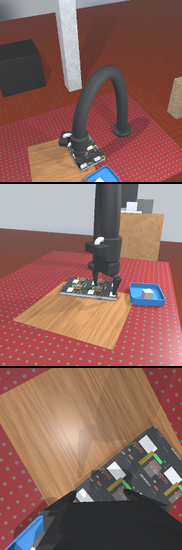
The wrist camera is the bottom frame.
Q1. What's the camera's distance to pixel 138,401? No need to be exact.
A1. The photo places pixel 138,401 at a depth of 0.15 m.

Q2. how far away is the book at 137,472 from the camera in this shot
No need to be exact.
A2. The scene depth at the book at 137,472 is 0.14 m.

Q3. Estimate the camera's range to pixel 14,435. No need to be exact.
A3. The range from the camera to pixel 14,435 is 0.14 m.

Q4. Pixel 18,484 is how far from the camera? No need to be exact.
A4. From where the picture was taken, pixel 18,484 is about 0.15 m away.

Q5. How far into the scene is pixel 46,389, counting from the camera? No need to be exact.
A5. Measured from the camera, pixel 46,389 is 0.14 m away.

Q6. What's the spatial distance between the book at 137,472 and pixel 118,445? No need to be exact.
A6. The distance of the book at 137,472 from pixel 118,445 is about 0.05 m.

